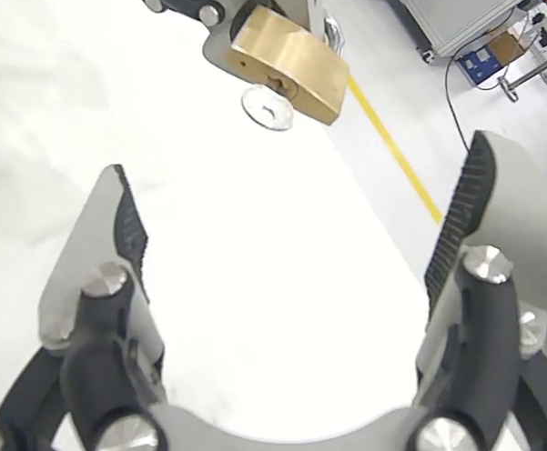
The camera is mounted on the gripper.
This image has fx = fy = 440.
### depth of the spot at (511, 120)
about 4.33 m

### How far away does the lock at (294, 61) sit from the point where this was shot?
about 0.15 m

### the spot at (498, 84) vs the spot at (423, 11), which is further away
the spot at (498, 84)

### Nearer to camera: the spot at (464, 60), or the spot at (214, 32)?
the spot at (214, 32)

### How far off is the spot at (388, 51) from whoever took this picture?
about 2.93 m

